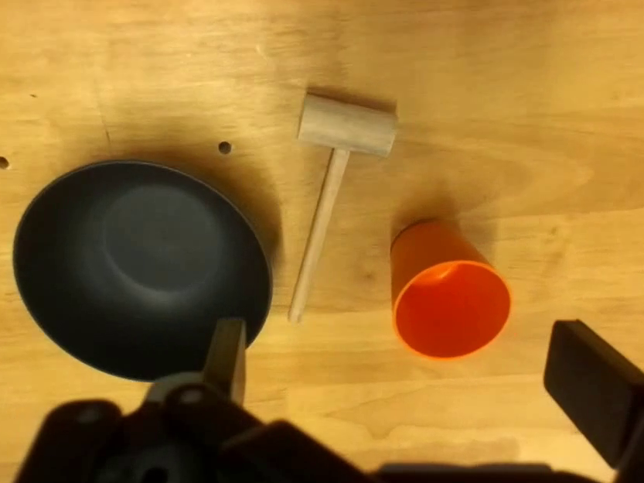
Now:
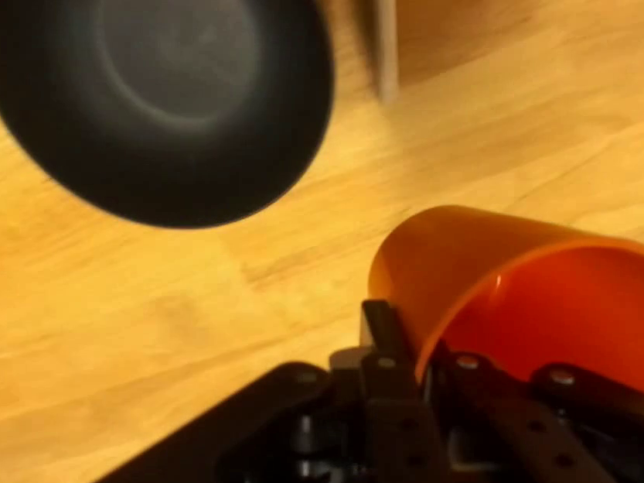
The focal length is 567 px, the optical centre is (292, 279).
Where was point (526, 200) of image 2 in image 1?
[368, 406]
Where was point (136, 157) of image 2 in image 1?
[101, 310]
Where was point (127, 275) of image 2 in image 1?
[46, 378]
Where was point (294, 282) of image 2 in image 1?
hidden
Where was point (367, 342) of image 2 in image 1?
on the gripper
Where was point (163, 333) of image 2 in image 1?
hidden
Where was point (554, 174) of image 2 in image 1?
[389, 395]
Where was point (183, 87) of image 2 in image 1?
[153, 270]
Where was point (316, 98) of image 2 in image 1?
[250, 323]
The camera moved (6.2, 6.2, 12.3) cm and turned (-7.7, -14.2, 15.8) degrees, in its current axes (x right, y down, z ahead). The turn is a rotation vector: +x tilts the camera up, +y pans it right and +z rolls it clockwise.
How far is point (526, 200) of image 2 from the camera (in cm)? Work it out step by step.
In image 1: (368, 406)
Lens distortion: small
Without the rotation = (368, 406) rotated by (7.7, 14.2, -15.8) degrees = (538, 288)
Parallax in y = 288 − 200 = 88 px
Pixels from centre = 288 − 279 = 9 px
Depth = (focal length × move down − pixels from centre × move ahead) ÷ parallax = (567 × 6.2 − 9 × 12.3) ÷ 88 = (3515.4 − 110.7) ÷ 88 = 3404.7 ÷ 88 = 38.7 cm
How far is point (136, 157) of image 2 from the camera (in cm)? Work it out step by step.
In image 1: (101, 310)
Lens distortion: small
Without the rotation = (101, 310) rotated by (7.7, 14.2, -15.8) degrees = (252, 264)
Parallax in x = 252 − 136 = 116 px
Pixels from centre = 252 − 292 = -40 px
Depth = (focal length × move right − pixels from centre × move ahead) ÷ parallax = (567 × 6.2 − (-40) × 12.3) ÷ 116 = (3515.4 − (-492)) ÷ 116 = 4007.4 ÷ 116 = 34.5 cm
